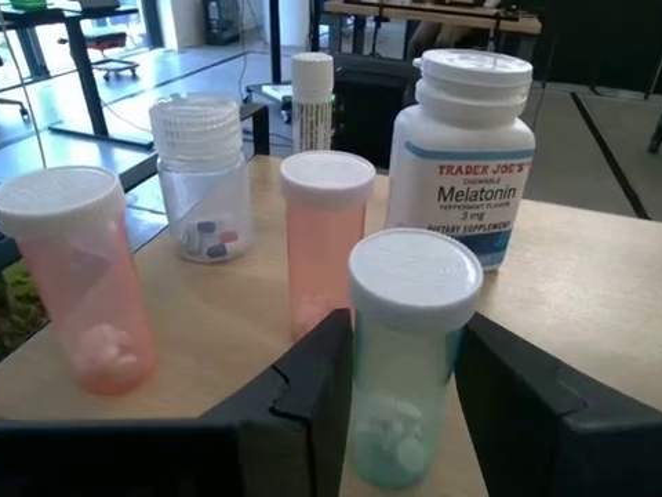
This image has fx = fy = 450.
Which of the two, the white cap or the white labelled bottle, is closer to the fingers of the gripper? the white cap
